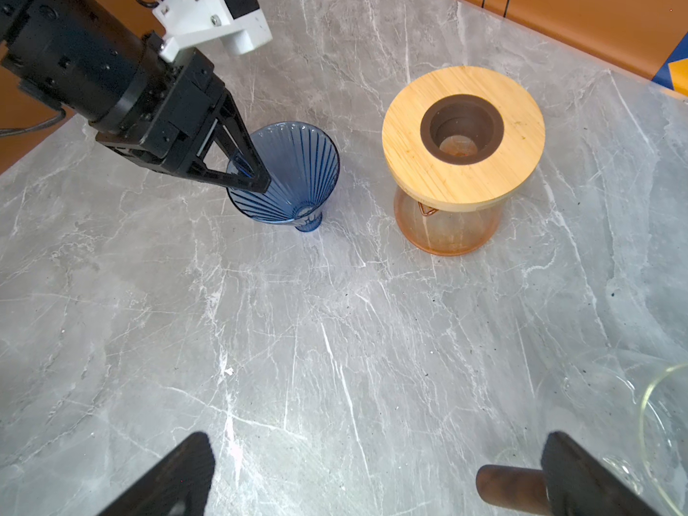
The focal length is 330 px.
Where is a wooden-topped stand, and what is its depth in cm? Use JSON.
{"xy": [462, 121], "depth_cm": 25.9}
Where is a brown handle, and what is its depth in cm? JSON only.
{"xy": [511, 488], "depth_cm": 19.5}
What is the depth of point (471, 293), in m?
0.303
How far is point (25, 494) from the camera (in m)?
0.275
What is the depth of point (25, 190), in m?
0.391
